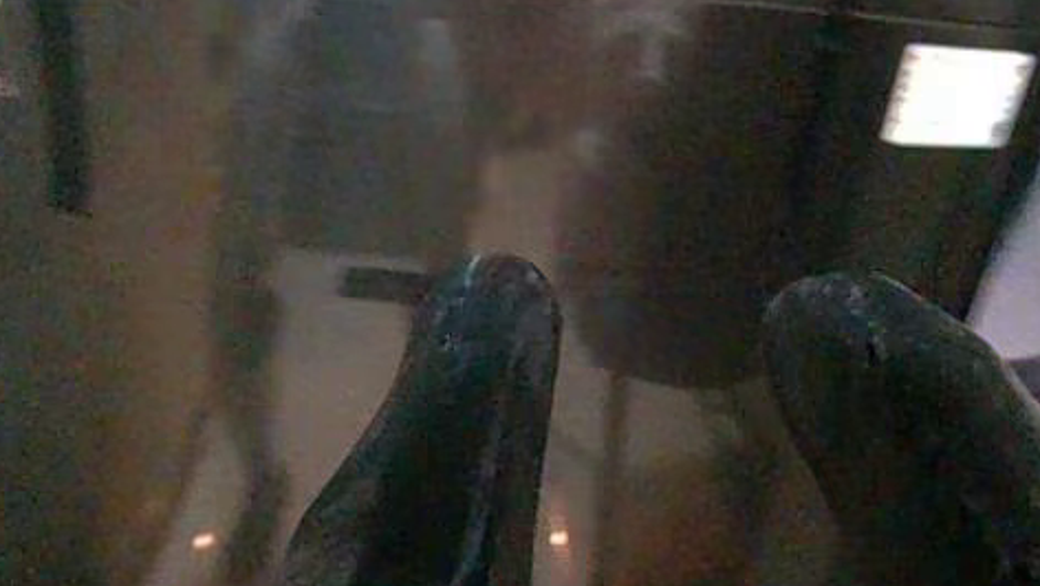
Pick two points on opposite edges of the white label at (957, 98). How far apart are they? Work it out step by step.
Physical span: about 4.2 cm
Endpoints: (954, 145), (962, 49)
Span in pixels = sqrt((962 - 954)^2 + (145 - 49)^2) = 96 px
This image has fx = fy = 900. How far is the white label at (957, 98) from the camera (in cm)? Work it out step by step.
Depth = focal length * physical span / span in pixels = 900 * 4.2 / 96 = 39.4 cm
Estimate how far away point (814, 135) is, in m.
0.388
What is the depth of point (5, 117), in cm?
34.8
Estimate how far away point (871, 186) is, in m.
0.401
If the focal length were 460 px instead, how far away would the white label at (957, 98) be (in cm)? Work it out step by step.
Depth = focal length * physical span / span in pixels = 460 * 4.2 / 96 = 20.1 cm
